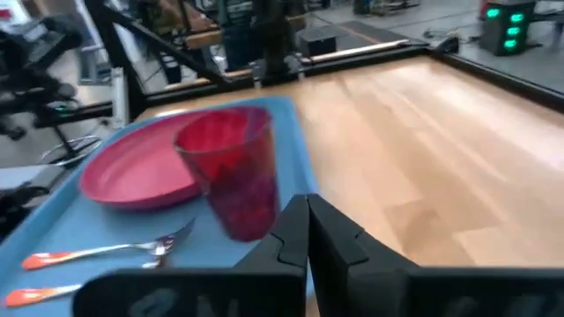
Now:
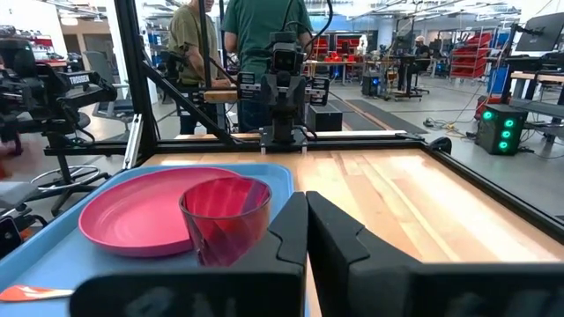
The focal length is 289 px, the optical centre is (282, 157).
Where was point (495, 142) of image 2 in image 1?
[501, 42]
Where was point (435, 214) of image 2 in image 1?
[451, 118]
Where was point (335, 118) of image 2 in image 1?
[328, 43]
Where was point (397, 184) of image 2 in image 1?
[405, 95]
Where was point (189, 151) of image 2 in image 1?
[182, 99]
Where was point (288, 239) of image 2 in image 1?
on the gripper
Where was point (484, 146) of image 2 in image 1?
[489, 49]
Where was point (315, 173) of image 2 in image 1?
[316, 98]
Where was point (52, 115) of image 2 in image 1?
[27, 86]
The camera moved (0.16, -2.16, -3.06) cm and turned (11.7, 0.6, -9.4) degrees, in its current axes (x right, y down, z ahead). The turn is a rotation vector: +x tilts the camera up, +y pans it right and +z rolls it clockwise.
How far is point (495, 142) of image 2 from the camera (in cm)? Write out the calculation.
Same point in image 1: (501, 42)
Lens distortion: small
With the camera's turn undone = (501, 42) rotated by (-11.7, -0.6, 9.4) degrees = (497, 141)
Disparity in x = 497 - 495 = 2 px, too small to triangulate
Depth by eye: about 296.7 cm
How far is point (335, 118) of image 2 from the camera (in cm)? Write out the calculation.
Same point in image 1: (328, 43)
Lens distortion: small
With the camera's turn undone = (328, 43) rotated by (-11.7, -0.6, 9.4) degrees = (335, 115)
Disparity in y = 115 - 118 = -3 px, too small to triangulate
Depth by eye: about 226.7 cm
